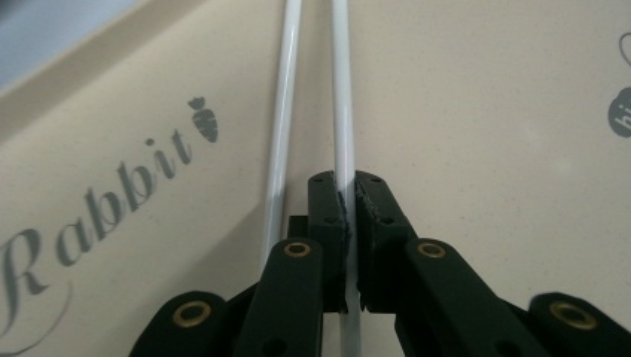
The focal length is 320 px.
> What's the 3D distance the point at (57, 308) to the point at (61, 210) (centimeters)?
3.2 cm.
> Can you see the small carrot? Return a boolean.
True
